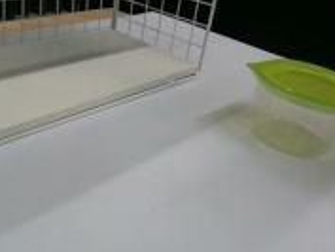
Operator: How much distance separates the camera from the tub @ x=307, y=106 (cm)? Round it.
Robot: Relative to the camera, the tub @ x=307, y=106 sits at a depth of 35 cm.
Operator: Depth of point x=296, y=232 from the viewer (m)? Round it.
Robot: Looking through the camera, point x=296, y=232 is about 0.30 m away.
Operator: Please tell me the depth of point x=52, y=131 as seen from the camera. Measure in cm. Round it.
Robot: Relative to the camera, point x=52, y=131 sits at a depth of 35 cm.
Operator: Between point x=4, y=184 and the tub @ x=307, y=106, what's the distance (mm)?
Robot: As the crow flies, point x=4, y=184 to the tub @ x=307, y=106 is 248 mm.
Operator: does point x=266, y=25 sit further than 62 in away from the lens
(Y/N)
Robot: N
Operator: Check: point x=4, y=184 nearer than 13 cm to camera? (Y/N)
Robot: N
